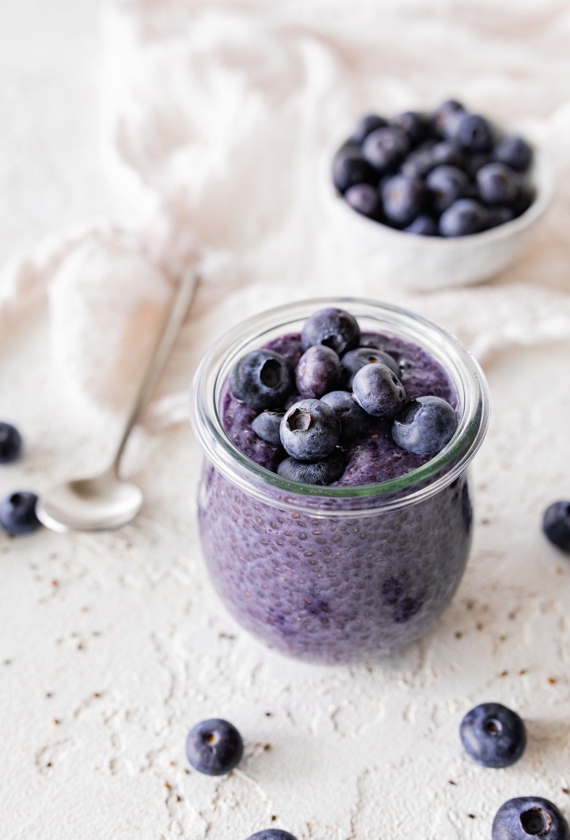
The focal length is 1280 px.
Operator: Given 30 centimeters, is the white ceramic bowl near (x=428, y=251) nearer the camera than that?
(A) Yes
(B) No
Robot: B
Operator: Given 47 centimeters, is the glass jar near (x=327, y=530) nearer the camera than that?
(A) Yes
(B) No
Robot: A
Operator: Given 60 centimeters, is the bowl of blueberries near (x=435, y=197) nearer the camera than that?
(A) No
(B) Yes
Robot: B
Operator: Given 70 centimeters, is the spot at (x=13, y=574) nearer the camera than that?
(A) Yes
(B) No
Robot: A
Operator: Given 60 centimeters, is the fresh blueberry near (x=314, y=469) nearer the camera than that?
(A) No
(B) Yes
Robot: B
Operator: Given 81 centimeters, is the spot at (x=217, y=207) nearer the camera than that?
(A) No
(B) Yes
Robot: B
